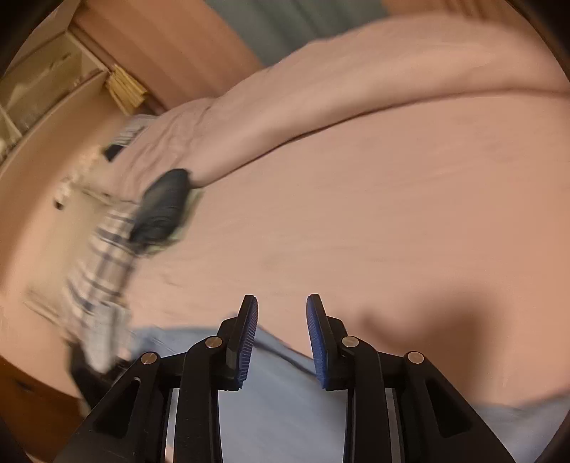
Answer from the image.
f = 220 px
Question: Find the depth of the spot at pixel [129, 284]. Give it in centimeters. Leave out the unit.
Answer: 52.6

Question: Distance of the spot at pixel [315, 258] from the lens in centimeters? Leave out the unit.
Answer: 23.3

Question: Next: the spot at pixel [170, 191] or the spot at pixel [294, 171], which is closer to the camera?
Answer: spot at pixel [294, 171]

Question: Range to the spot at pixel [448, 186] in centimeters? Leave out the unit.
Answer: 17.2

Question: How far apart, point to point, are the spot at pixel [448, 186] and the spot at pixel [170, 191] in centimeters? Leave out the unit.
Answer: 58.5

